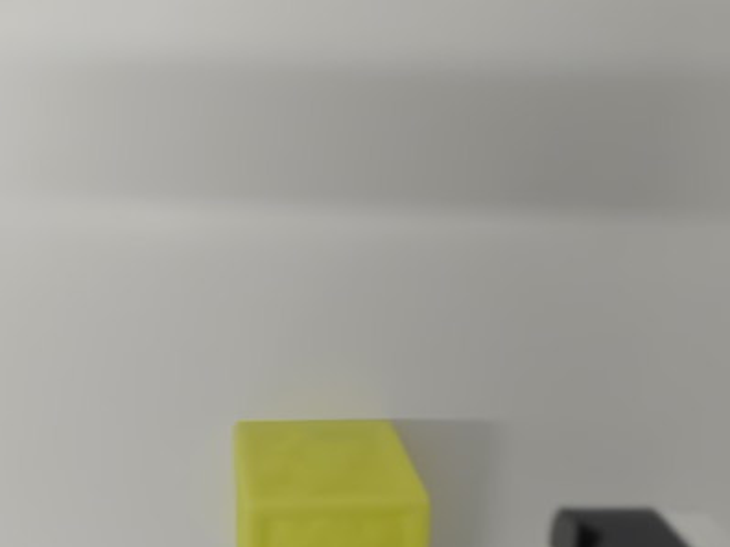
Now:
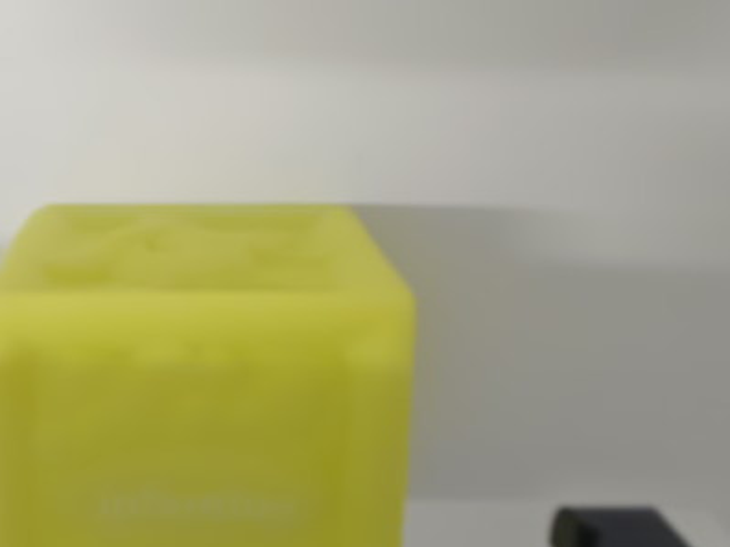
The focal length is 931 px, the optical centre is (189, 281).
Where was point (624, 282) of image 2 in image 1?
[526, 454]
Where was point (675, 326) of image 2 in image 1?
[553, 474]
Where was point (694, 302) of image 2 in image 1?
[561, 462]
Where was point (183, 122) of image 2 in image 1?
[306, 385]
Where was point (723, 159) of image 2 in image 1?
[571, 395]
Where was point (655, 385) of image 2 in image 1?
[544, 503]
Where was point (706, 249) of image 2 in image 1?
[566, 437]
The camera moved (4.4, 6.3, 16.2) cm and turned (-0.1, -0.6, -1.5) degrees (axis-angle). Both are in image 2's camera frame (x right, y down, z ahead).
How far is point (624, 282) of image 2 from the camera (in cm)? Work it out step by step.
Match in image 1: (526, 454)
Lens distortion: small
Corrected for the turn = (526, 454) rotated by (0.1, 0.6, 1.5) degrees = (532, 462)
Shift in y = 462 − 282 = 180 px
Pixels from centre = 462 − 281 = 181 px
Depth = (focal length × move down − pixels from centre × move ahead) ÷ shift = (931 × 6.3 − 181 × 16.2) ÷ 180 = (5865.3 − 2932.2) ÷ 180 = 2933.1 ÷ 180 = 16.3 cm
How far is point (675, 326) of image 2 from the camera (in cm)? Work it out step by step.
Match in image 1: (553, 474)
Lens distortion: small
Corrected for the turn = (553, 474) rotated by (0.1, 0.6, 1.5) degrees = (559, 483)
Shift in y = 483 − 326 = 157 px
Pixels from centre = 483 − 281 = 202 px
Depth = (focal length × move down − pixels from centre × move ahead) ÷ shift = (931 × 6.3 − 202 × 16.2) ÷ 157 = (5865.3 − 3272.4) ÷ 157 = 2592.9 ÷ 157 = 16.5 cm
